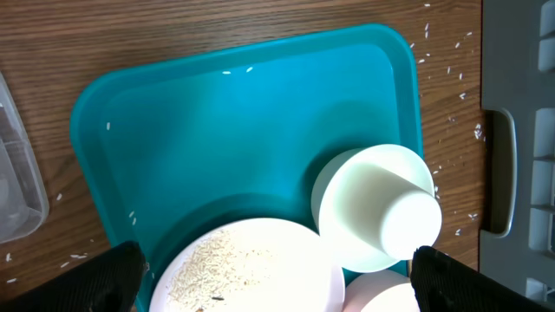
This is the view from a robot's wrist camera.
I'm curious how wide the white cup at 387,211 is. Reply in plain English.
Something like 5.7 centimetres.
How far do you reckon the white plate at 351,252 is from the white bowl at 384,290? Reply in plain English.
roughly 6.3 centimetres
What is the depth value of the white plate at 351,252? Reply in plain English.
Roughly 24.9 centimetres from the viewpoint.
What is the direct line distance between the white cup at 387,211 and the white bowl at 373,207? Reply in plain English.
Approximately 1.2 centimetres.
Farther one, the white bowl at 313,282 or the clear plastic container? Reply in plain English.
The more distant is the white bowl.
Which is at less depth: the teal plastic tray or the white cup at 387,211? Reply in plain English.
Pretty sure it's the white cup.
